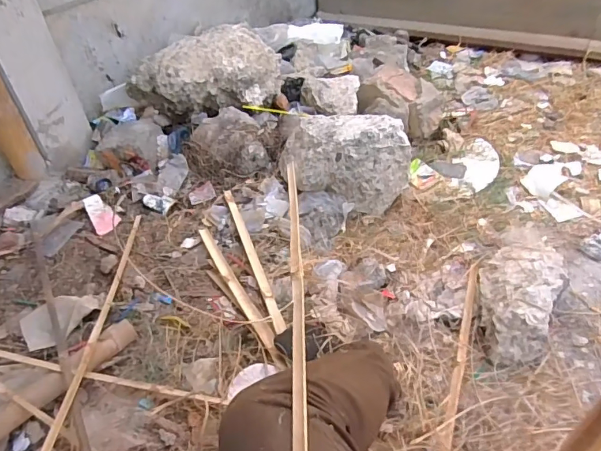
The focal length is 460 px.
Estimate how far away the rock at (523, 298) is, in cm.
97.3
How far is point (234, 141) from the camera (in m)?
1.333
